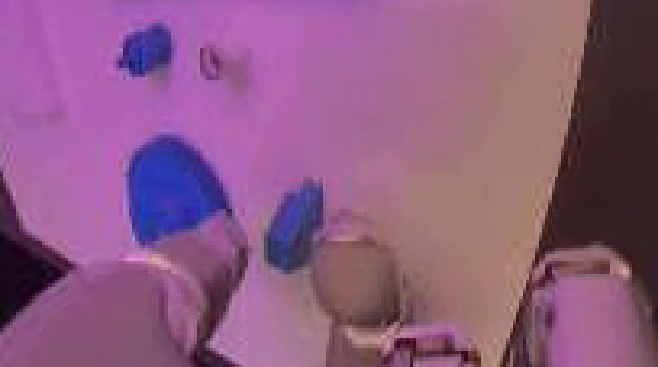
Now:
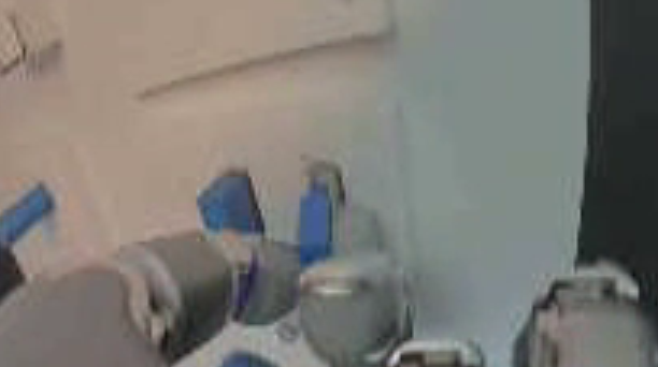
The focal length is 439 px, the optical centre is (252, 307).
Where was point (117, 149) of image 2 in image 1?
out of view
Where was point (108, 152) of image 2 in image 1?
out of view
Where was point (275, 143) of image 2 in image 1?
out of view
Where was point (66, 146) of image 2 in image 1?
out of view
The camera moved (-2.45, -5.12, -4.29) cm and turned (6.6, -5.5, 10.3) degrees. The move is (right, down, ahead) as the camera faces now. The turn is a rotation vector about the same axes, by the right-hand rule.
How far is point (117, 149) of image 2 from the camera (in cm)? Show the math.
In image 1: out of view, so can't triangulate
Depth ~ 19.7 cm
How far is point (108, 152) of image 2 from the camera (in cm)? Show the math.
In image 1: out of view, so can't triangulate
Depth ~ 20.2 cm
